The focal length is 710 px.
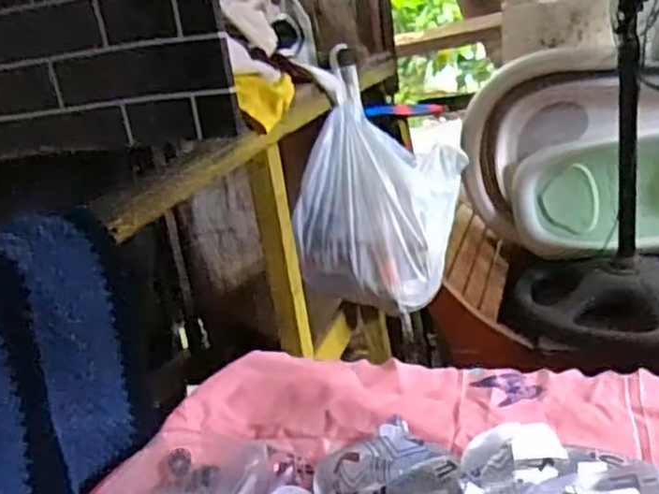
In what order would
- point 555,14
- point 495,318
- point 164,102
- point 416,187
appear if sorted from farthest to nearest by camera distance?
point 555,14 → point 495,318 → point 416,187 → point 164,102

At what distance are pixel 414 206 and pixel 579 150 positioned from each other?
1.881 ft

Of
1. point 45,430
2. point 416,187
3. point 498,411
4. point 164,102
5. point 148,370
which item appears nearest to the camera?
point 45,430

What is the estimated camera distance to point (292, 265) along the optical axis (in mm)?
1061

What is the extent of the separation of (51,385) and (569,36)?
1481 millimetres

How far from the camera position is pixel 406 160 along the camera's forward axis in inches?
52.02

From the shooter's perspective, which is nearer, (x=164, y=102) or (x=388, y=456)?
(x=388, y=456)

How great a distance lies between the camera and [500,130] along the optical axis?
5.670 ft

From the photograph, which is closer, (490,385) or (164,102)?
(490,385)

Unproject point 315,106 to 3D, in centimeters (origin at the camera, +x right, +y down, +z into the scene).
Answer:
(-2.3, -23.9, 120.5)

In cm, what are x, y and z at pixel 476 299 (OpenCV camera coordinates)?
(31.6, 11.4, 151.1)

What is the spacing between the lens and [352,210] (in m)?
1.334

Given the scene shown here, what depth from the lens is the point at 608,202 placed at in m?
1.640

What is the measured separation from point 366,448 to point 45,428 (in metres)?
0.250

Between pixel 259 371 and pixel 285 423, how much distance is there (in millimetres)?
91

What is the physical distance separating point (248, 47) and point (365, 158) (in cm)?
39.8

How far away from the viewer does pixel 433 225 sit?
1.331m

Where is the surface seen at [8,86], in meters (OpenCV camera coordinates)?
(-0.452, -0.227, 1.023)

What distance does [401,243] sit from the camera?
4.324 ft

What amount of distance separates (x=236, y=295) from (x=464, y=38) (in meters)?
1.085

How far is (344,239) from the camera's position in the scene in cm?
135.4

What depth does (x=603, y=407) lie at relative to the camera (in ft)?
2.236
